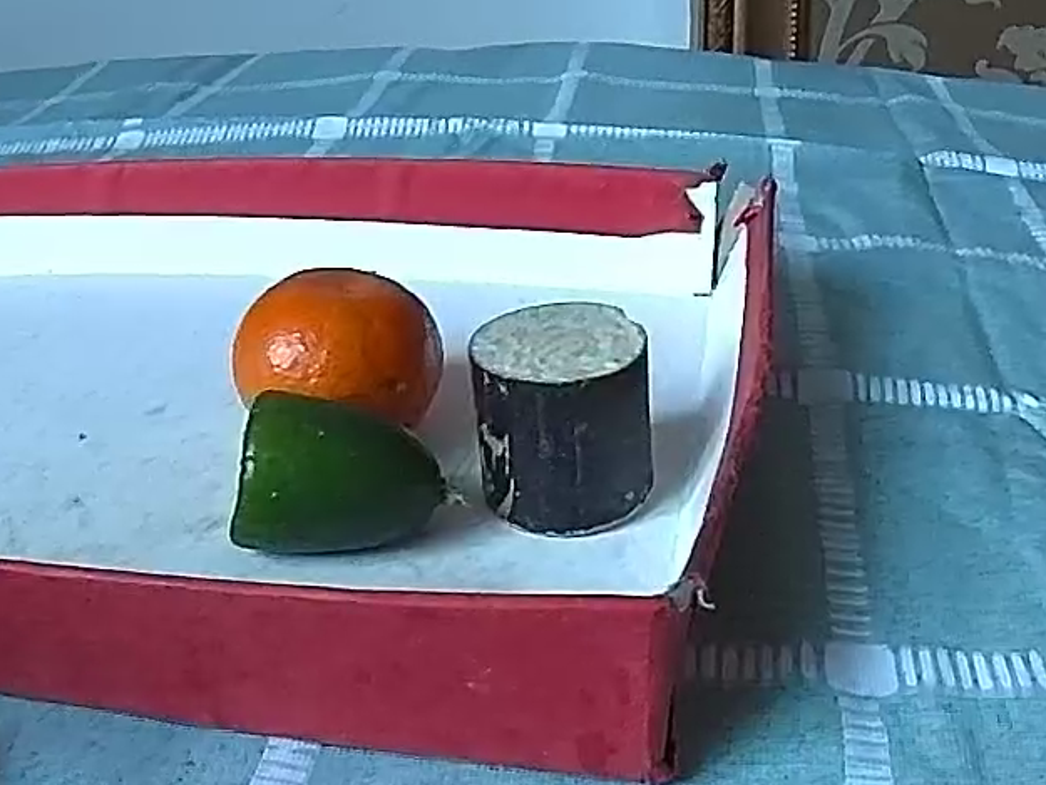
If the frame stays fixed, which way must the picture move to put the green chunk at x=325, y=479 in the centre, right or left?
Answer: right
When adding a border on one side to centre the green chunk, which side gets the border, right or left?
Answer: left
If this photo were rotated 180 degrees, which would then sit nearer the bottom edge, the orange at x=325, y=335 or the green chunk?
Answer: the orange
